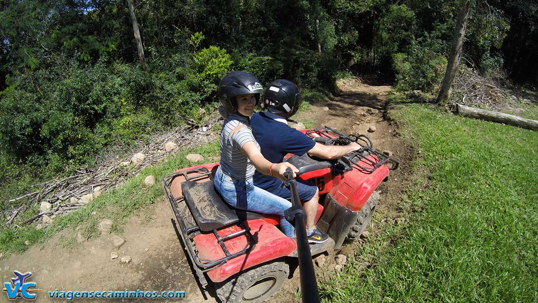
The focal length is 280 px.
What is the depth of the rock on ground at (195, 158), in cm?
552.3
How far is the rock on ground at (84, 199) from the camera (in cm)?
489.5
